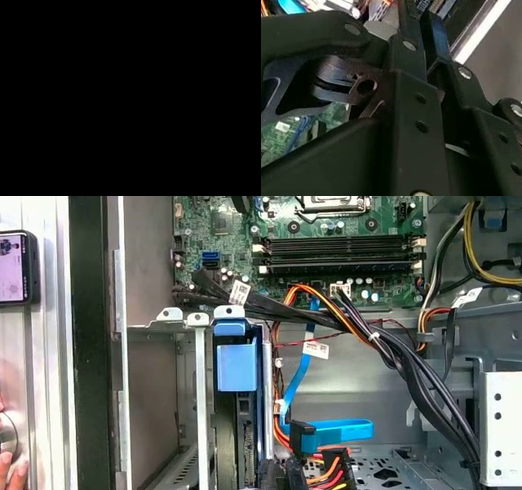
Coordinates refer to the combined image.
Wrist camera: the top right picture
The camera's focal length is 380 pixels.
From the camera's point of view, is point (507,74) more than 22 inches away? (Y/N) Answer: N
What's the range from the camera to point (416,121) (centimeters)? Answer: About 8.8 centimeters
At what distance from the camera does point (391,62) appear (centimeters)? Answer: About 11.3 centimeters
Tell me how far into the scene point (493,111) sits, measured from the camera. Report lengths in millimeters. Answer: About 124 millimeters
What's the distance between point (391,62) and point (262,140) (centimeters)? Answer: About 33.1 centimeters
